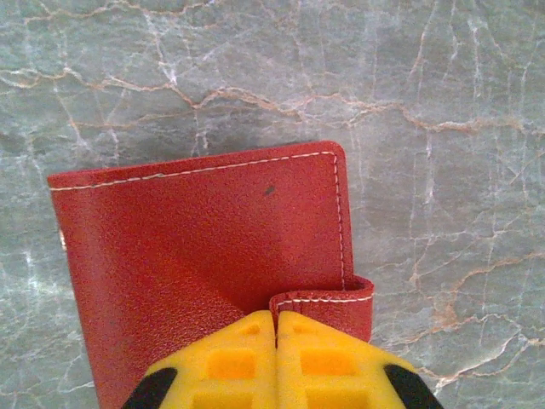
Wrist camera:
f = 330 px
Estimate depth: the card holder at <204, 231>. Report lengths in meters.
Answer:
0.094 m
Distance from camera to pixel <507, 32>: does it exceed 0.046 m?
Answer:
yes
Find the depth of pixel <514, 116>. Report lengths in meters.
Answer:
0.114 m
quick check: pixel <244, 373> or pixel <373, 260> closer to cam?
Answer:
pixel <244, 373>
Is the camera more than 0.2 m away from pixel <141, 167>?
Answer:
no
